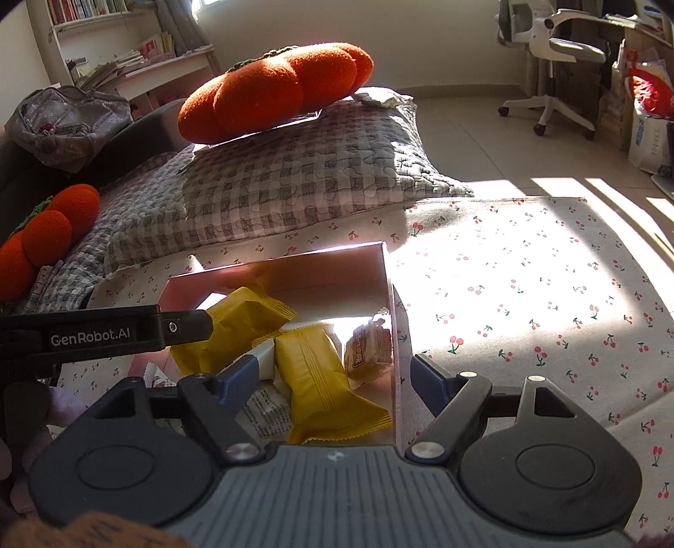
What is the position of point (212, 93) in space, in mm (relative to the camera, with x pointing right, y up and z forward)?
(-196, 312, 410)

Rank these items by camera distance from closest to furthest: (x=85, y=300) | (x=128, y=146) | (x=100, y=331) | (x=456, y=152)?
(x=100, y=331), (x=85, y=300), (x=128, y=146), (x=456, y=152)

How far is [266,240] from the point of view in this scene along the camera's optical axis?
1.326 feet

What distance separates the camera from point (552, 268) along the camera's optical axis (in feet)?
0.89

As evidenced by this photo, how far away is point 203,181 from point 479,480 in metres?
0.51

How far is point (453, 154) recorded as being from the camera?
1.17 metres

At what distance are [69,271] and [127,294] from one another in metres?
0.16

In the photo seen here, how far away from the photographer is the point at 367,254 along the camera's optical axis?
0.29 m

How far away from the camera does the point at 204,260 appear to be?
0.41 metres

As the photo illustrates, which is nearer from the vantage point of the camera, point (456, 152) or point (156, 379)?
point (156, 379)

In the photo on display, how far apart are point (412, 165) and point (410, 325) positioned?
0.730ft

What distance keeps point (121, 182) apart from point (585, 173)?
165.5 centimetres

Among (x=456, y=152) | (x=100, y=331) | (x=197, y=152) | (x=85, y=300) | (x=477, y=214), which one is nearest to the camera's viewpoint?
(x=100, y=331)

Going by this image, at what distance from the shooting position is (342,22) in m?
1.47

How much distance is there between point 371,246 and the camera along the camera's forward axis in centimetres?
29.0

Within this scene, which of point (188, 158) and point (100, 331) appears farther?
point (188, 158)

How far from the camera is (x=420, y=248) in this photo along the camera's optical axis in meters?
0.34

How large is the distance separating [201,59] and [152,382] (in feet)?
6.91

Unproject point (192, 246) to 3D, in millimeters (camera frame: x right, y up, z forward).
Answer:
(-211, 60, 434)

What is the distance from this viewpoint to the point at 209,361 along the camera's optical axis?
23.7 centimetres

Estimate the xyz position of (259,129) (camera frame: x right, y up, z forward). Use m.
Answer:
(-0.117, 0.247, 0.443)

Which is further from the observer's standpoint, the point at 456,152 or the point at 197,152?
the point at 456,152

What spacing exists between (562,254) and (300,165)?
1.140 ft
